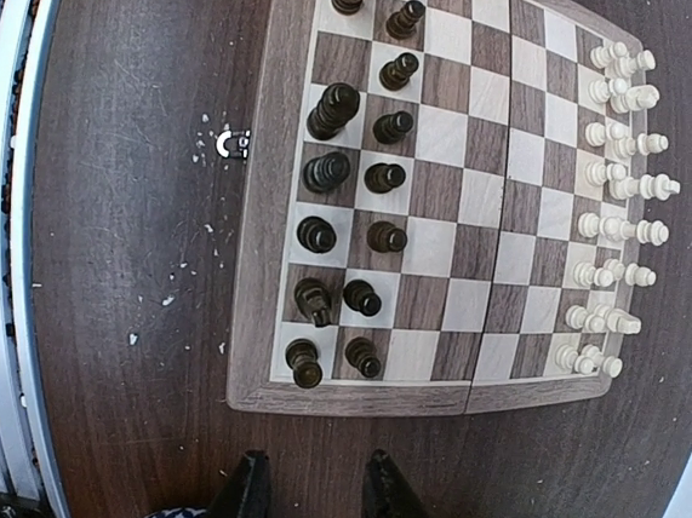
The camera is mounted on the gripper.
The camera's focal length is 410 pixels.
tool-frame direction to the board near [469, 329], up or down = Down
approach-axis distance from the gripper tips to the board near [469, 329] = 12.3 centimeters
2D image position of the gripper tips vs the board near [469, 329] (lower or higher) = Lower
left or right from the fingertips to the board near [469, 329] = Right
